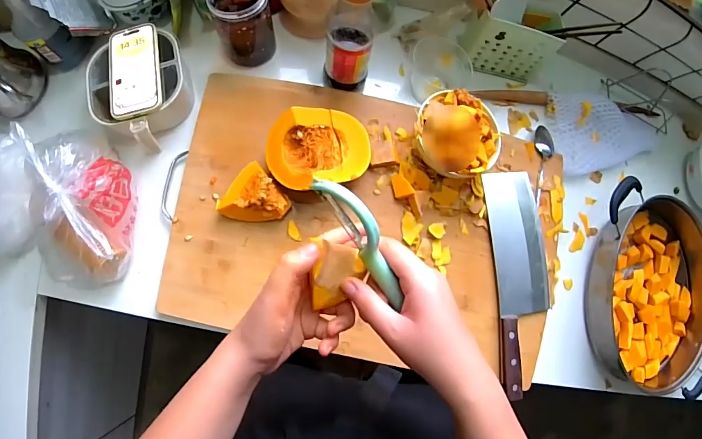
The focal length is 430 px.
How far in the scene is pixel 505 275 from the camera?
582 millimetres

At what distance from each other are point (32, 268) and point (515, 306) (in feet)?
2.429

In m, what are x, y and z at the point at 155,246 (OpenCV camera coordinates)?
(-0.275, 0.034, 0.559)

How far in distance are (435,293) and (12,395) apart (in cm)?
67.9

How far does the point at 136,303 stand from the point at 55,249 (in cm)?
14.4

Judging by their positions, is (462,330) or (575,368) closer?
(462,330)

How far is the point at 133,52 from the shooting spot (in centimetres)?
51.5

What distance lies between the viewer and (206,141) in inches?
22.33

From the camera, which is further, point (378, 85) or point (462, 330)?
point (378, 85)

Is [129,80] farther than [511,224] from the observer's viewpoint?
No

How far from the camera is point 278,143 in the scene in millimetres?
532

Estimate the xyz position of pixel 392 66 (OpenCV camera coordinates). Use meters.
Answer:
(0.074, -0.240, 0.646)

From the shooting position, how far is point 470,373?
0.297 m

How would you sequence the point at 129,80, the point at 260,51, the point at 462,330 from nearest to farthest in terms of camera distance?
1. the point at 462,330
2. the point at 129,80
3. the point at 260,51

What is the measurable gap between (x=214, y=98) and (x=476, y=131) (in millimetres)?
359

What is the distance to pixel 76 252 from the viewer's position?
0.470 m

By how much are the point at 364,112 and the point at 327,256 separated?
341mm

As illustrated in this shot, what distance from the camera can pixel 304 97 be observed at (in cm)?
59.0

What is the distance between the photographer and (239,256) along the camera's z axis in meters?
0.552

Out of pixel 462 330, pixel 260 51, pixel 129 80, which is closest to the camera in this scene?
pixel 462 330

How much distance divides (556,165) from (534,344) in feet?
0.890

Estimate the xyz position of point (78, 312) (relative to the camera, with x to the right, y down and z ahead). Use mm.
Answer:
(-531, 173, 699)

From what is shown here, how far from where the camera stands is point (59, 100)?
58.4 centimetres
